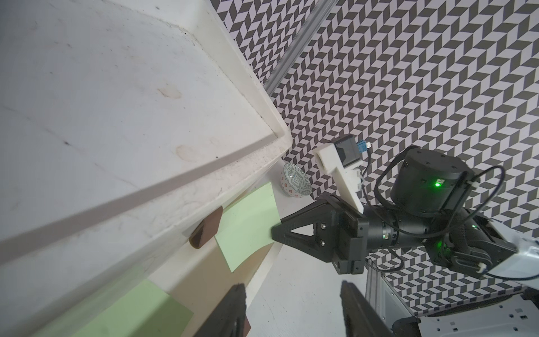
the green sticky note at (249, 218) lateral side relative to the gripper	Left.
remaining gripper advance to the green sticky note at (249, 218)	11.6 cm.
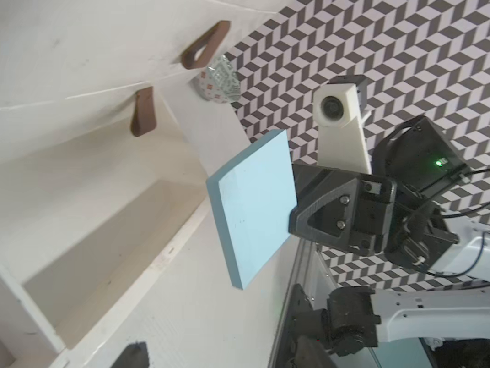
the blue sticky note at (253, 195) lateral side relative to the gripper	Right.
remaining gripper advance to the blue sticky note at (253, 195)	11.4 cm.
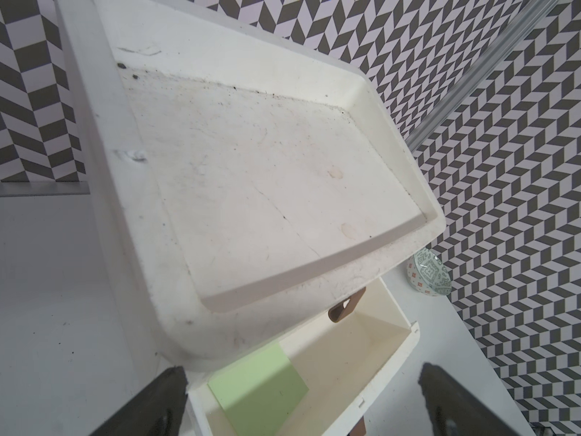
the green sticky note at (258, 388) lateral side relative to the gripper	Left.
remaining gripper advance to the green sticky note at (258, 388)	8.7 cm.
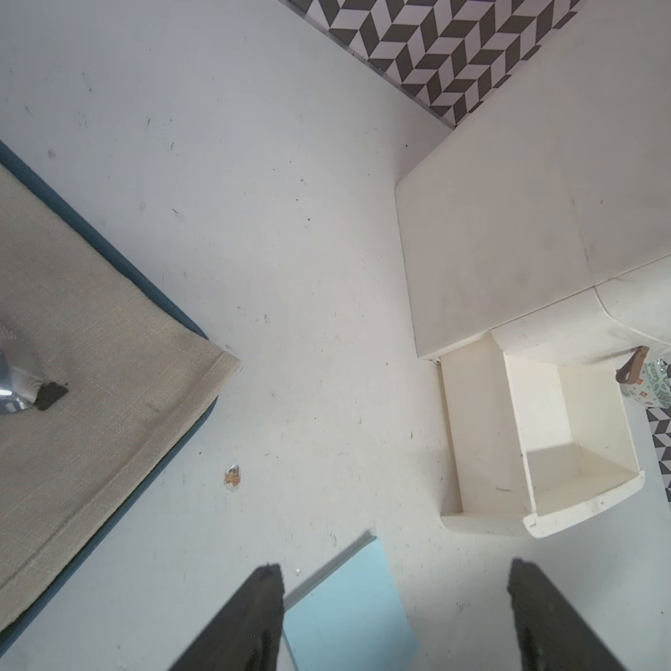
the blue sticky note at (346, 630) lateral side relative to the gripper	Left.
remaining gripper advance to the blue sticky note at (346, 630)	7.9 cm.
